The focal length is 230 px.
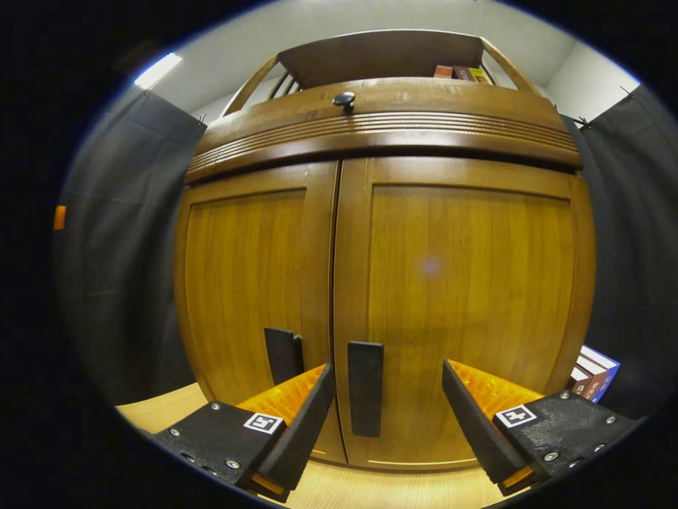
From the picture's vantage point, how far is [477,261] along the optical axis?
0.190 m

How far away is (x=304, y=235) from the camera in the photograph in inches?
9.59

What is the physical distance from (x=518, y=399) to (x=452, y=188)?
0.693ft

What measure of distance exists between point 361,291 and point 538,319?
0.660ft

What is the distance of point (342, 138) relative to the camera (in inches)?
8.71

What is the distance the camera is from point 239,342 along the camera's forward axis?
26.9cm

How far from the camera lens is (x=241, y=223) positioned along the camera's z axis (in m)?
0.267

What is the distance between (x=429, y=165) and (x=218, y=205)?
0.273 meters

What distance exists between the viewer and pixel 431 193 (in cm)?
20.5

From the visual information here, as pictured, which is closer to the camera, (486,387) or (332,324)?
(486,387)

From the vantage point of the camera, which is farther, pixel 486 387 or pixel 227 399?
pixel 227 399

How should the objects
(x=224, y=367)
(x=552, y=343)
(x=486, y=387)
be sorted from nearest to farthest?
(x=486, y=387)
(x=552, y=343)
(x=224, y=367)

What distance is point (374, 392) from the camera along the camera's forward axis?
19.4cm

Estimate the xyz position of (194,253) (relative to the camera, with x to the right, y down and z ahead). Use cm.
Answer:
(-22.0, -0.3, 29.2)

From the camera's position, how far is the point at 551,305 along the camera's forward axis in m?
0.158

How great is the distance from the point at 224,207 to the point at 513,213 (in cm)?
34.8

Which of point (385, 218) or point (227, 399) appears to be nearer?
point (385, 218)

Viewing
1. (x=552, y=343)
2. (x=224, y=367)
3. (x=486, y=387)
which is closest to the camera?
(x=486, y=387)

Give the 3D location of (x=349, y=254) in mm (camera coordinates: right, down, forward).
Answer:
(11, 0, 230)

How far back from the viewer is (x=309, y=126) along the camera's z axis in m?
0.239

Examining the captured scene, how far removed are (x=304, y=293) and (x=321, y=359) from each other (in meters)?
0.090

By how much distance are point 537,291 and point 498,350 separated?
8.5cm

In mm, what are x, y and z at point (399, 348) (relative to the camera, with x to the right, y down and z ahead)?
(59, 111, 209)
